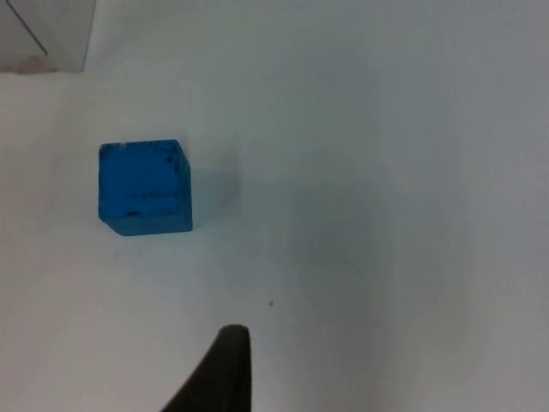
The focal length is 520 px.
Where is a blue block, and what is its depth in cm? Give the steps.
Position in the image: (143, 175)
Opposite edges: (98, 190), (190, 185)
Size in the image = √((190 − 98)² + (190 − 185)²) = 92 px
Real size ≈ 6.1 cm
Depth = focal length × real size / size in the image = 520 × 6.1 / 92 = 34.5 cm
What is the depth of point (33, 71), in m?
0.402
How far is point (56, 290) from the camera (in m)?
0.359
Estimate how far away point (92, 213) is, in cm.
37.4
